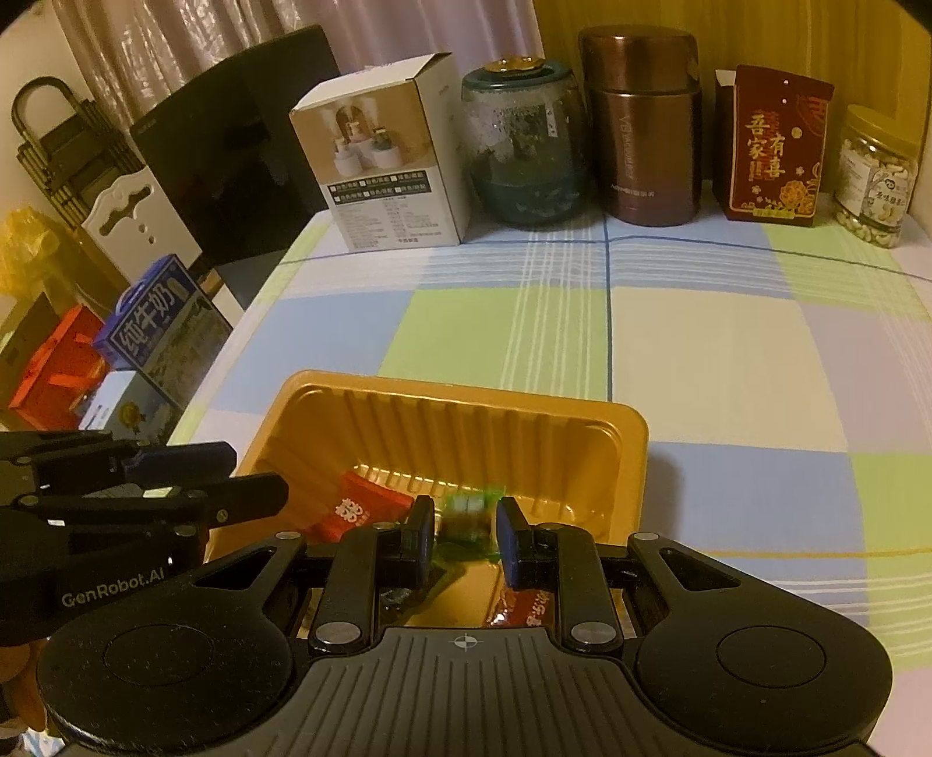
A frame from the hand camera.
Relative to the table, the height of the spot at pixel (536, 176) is 6.0 cm.
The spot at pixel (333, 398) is 5.6 cm above the table.
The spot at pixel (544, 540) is 13.5 cm above the table.
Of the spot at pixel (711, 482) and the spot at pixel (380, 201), the spot at pixel (380, 201) is higher.
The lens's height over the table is 23.3 cm.
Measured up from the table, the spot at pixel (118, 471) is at 14.1 cm.
